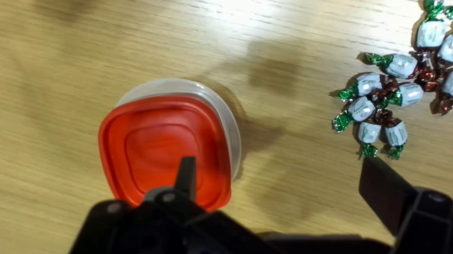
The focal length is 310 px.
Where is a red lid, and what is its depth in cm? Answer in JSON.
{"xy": [157, 149], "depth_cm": 27.2}
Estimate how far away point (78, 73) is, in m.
0.34
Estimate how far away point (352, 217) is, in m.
0.36
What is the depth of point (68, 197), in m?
0.40
